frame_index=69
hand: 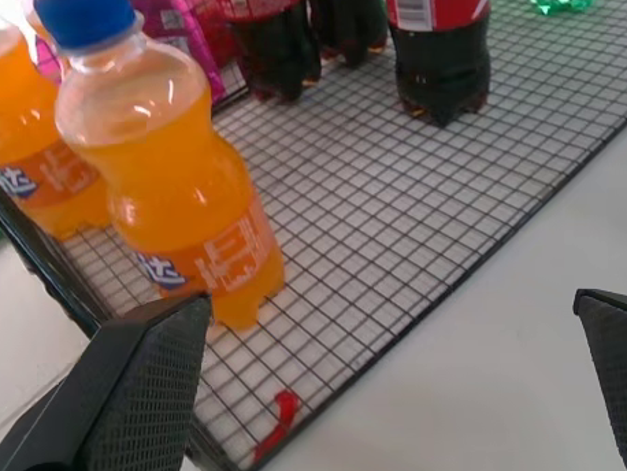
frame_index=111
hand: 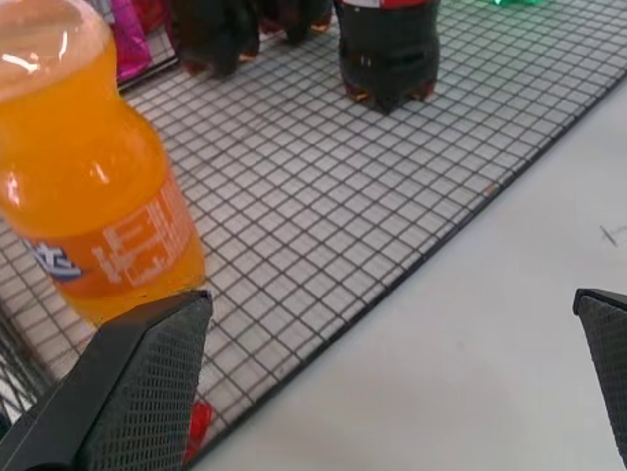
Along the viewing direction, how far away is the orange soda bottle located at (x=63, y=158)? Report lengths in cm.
17.6
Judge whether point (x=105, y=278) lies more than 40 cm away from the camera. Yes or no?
no
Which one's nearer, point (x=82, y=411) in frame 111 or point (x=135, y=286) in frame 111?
point (x=82, y=411) in frame 111
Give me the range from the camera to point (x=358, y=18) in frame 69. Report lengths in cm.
40.2
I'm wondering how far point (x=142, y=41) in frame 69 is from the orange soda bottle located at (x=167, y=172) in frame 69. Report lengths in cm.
4.6
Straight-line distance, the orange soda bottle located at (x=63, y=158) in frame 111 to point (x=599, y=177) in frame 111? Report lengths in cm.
23.8
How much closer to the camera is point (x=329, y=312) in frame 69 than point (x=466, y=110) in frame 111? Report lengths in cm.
5.8
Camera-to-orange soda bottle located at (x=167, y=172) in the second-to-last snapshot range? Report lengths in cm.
20.6
